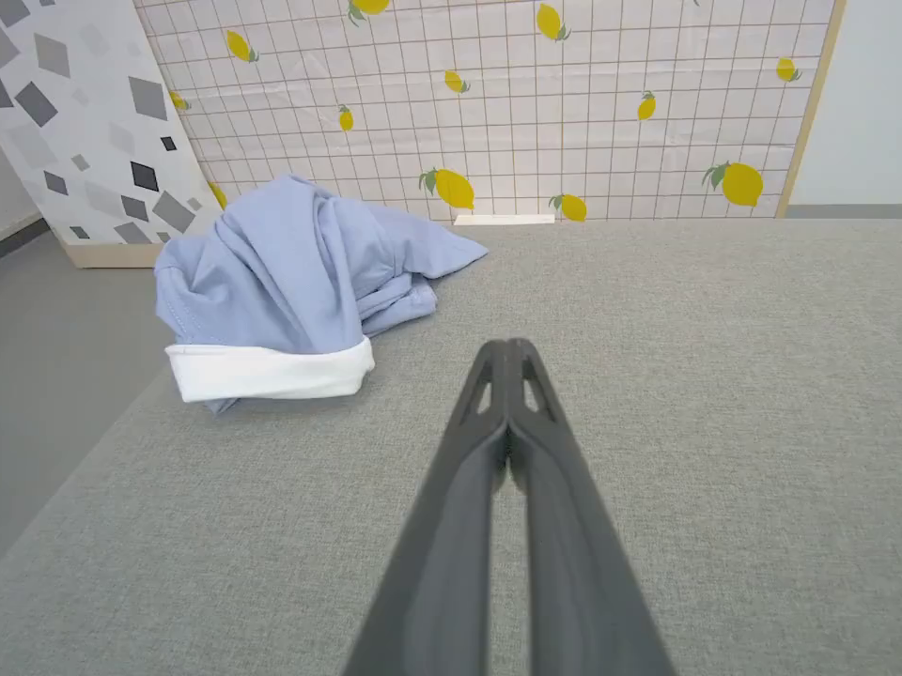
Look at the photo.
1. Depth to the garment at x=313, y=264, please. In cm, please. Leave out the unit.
28.5
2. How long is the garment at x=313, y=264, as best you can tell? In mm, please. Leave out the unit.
228
